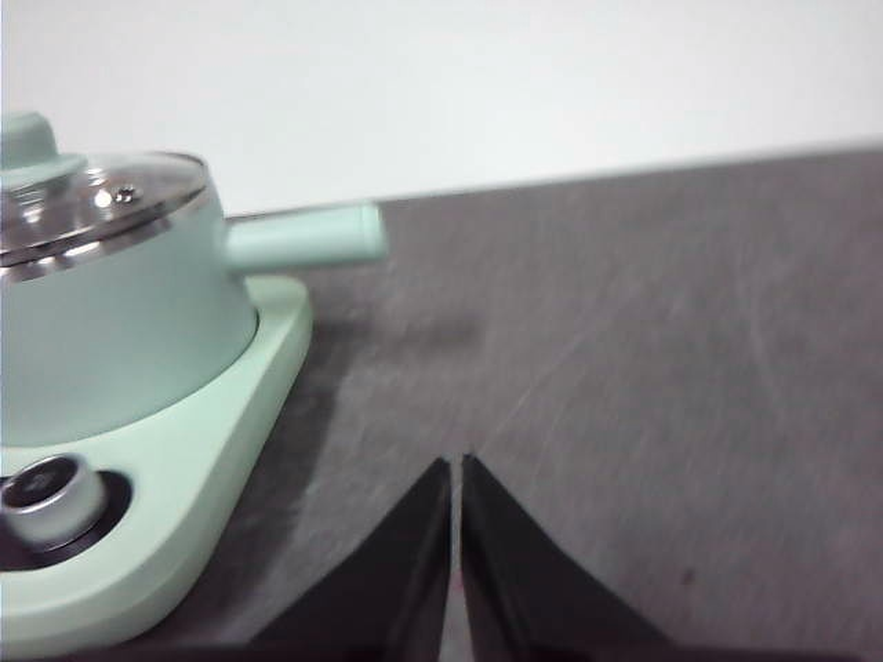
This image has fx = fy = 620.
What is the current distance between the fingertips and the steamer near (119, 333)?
21.3 centimeters.
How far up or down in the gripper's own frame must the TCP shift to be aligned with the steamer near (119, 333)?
Down by 2.9 centimeters.
